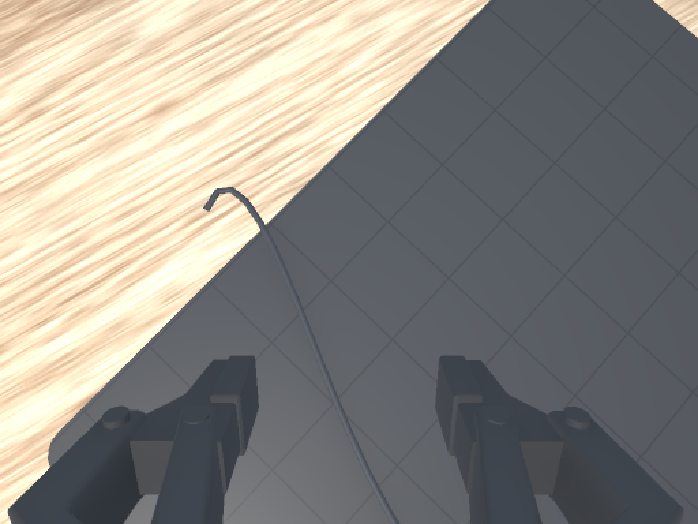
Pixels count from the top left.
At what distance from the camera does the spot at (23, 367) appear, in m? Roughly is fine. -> Estimated at 0.22 m.
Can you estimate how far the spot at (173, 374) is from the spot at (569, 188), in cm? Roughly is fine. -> It's about 23 cm.
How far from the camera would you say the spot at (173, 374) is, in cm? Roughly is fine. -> The camera is 22 cm from the spot at (173, 374).
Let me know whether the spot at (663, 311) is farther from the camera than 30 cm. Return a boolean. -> false
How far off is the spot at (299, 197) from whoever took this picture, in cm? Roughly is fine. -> The camera is 23 cm from the spot at (299, 197).
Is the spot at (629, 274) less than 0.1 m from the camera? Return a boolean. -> false
